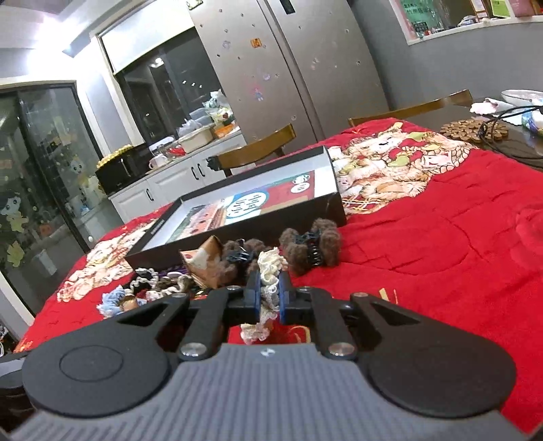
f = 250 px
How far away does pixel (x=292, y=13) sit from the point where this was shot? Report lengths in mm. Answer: 1106 mm
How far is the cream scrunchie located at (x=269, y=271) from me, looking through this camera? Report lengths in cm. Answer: 14.7 cm
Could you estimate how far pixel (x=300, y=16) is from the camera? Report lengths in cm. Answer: 111.4 cm
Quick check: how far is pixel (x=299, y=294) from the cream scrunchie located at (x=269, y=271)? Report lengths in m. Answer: 0.049 m
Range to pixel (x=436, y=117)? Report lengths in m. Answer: 0.512 m
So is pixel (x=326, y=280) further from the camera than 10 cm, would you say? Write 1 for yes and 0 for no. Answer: 1
